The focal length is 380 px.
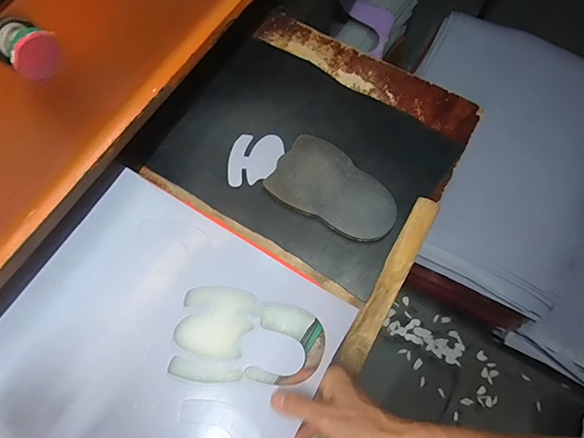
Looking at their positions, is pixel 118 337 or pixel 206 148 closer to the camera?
pixel 118 337

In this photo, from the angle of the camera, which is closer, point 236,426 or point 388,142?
point 236,426

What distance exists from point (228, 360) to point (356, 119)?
1.324 feet

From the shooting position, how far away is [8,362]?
18.14 inches

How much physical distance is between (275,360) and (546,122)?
1.677 m

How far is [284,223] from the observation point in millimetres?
561

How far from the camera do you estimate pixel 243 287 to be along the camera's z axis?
1.590 ft

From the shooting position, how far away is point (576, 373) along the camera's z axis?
3.817ft

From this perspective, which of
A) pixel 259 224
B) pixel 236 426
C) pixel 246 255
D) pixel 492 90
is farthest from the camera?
pixel 492 90

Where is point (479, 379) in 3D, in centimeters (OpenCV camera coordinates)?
(67.5, 58.0, 133.8)

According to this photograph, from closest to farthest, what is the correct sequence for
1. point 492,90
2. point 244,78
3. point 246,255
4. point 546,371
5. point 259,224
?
point 246,255 < point 259,224 < point 244,78 < point 546,371 < point 492,90

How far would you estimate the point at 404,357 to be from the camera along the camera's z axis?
4.342 ft

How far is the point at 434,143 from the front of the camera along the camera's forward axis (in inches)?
23.45

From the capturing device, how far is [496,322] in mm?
1161

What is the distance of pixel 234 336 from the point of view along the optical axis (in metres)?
0.467

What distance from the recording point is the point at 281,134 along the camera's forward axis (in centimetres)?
60.3

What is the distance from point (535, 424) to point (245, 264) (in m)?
1.367

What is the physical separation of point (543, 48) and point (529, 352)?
1.071 m

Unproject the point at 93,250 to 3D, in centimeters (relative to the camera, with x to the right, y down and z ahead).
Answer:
(-24.6, 3.9, 49.7)

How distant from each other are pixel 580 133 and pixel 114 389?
1861mm

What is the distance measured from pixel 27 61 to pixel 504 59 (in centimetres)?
157.6

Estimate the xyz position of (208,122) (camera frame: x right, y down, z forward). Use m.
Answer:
(-0.129, -0.152, 0.611)
